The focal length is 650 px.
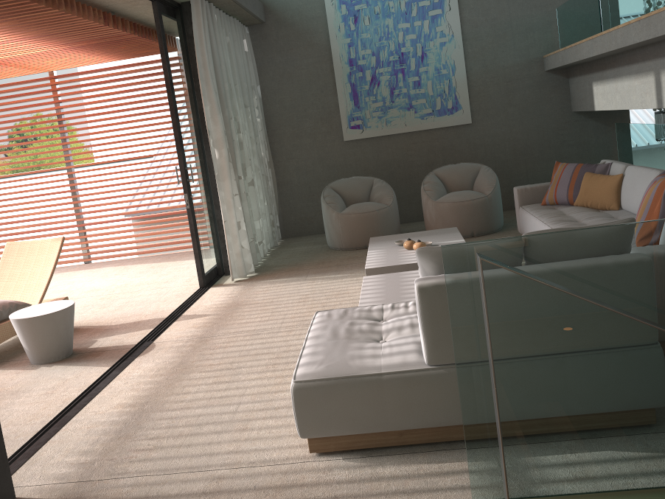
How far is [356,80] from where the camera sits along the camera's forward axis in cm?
859

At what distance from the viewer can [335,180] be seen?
8.92m

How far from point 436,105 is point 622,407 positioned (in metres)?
6.67

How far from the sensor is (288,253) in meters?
7.94

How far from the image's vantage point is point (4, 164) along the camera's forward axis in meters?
9.35

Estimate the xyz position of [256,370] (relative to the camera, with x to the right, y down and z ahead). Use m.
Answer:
(-0.48, 0.76, 4.19)

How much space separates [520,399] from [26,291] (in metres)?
4.78

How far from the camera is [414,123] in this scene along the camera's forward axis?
863 centimetres

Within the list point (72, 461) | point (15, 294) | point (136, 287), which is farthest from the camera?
point (136, 287)

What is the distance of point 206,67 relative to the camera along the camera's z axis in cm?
647

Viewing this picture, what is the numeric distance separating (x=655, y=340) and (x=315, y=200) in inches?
271

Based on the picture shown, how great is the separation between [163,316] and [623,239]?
4.49 meters

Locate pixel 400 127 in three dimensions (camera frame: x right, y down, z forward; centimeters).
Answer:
(92, -164, 866)

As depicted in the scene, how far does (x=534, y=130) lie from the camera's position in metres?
8.55

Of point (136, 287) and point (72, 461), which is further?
point (136, 287)

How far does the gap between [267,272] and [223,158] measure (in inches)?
51.9

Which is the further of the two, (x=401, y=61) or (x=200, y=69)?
(x=401, y=61)

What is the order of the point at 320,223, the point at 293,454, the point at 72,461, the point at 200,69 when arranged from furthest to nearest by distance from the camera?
the point at 320,223 > the point at 200,69 > the point at 72,461 > the point at 293,454

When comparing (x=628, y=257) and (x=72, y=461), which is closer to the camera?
(x=628, y=257)

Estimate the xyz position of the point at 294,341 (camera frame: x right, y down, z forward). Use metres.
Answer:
(-0.27, 0.64, 4.64)

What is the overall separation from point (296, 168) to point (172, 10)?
114 inches

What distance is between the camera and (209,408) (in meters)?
3.70

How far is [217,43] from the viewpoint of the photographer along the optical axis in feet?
22.5
